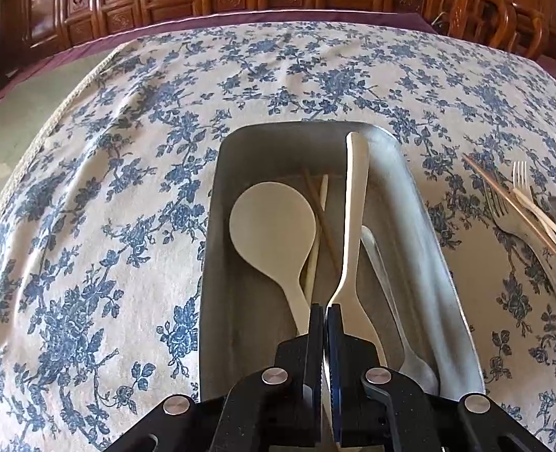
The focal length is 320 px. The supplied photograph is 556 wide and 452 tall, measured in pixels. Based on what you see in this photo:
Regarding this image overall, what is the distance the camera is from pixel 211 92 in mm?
362

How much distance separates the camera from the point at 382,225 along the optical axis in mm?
223

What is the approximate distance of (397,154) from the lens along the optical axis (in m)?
0.202

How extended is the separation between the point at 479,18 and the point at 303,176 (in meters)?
0.888

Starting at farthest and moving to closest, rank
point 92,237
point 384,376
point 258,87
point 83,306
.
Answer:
point 258,87 > point 92,237 > point 83,306 > point 384,376

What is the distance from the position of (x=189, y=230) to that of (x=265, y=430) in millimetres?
186

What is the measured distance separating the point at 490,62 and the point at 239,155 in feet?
1.894

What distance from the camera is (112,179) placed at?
27.8 cm

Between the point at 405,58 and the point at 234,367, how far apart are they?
493 millimetres

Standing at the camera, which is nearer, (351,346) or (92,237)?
(351,346)

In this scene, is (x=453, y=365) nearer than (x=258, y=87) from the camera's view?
Yes

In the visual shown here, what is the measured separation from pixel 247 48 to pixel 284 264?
40.7cm

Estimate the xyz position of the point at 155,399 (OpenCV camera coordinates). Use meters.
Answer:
(-0.077, 0.101, 0.158)

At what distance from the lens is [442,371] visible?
14.6 cm

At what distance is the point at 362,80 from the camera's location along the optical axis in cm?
37.2

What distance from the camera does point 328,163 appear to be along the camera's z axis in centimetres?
24.3

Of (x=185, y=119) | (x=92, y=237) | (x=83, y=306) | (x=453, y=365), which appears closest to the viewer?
(x=453, y=365)

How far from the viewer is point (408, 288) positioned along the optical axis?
0.624ft

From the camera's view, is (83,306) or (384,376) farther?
(83,306)

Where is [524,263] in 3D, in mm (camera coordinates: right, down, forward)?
(198, 29, 197)

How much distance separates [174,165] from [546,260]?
344 millimetres

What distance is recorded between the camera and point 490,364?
15.4 centimetres

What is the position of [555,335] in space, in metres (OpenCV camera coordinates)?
(0.203, 0.082, 0.156)
